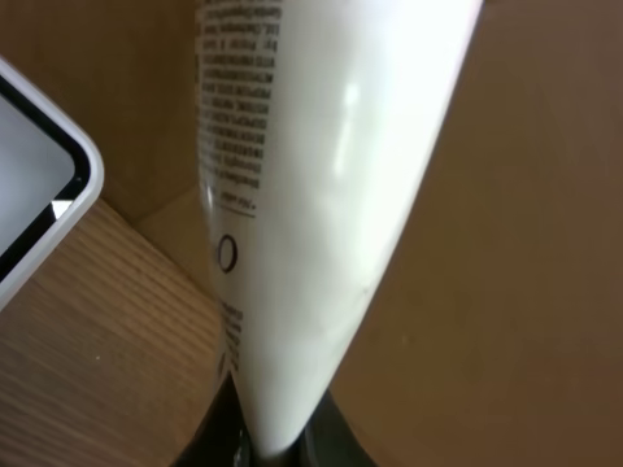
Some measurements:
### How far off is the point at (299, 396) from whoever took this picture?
Depth: 0.071 m.

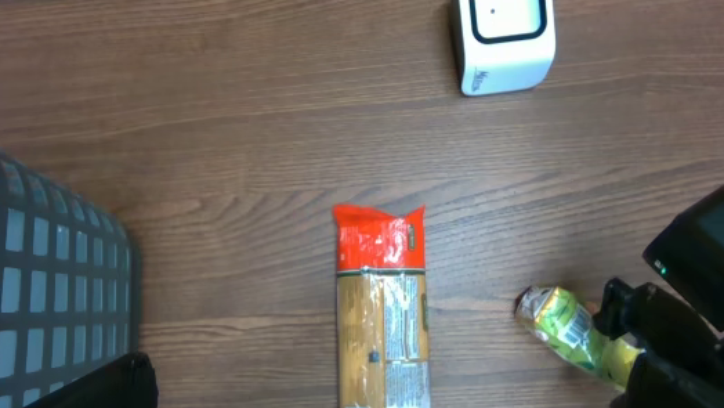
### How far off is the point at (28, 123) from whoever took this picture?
Depth: 0.511 m.

